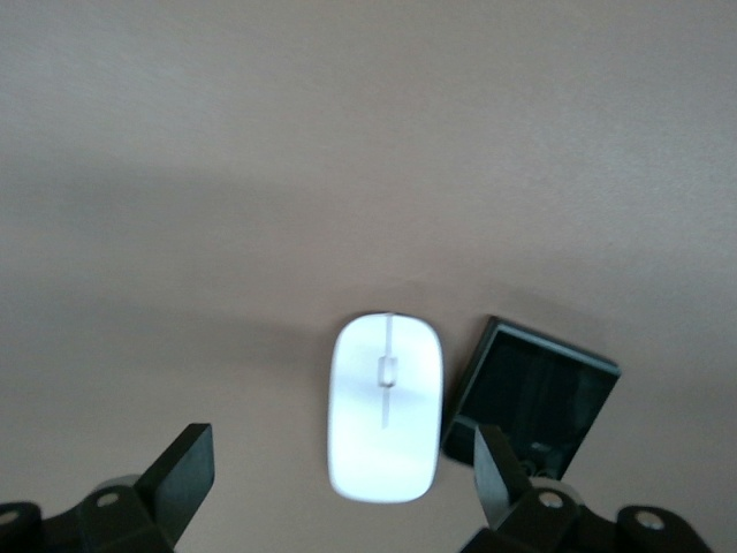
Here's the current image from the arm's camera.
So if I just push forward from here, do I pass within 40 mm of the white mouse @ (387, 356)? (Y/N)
Y
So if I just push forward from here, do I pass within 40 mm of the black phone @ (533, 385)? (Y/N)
N
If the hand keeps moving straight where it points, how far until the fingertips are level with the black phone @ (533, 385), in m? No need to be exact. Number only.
0.07
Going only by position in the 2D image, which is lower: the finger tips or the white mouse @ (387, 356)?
the finger tips
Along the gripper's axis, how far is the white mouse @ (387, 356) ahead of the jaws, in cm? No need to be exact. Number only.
6
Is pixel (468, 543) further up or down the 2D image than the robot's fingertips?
down
